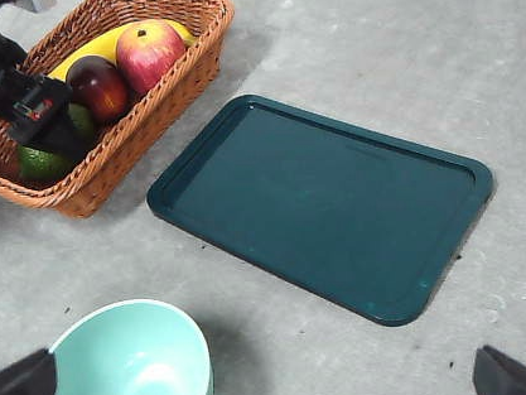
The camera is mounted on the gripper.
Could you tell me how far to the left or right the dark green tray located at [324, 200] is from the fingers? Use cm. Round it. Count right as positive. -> +5
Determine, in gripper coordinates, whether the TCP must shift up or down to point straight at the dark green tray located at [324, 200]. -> down
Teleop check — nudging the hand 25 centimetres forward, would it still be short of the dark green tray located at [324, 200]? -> yes
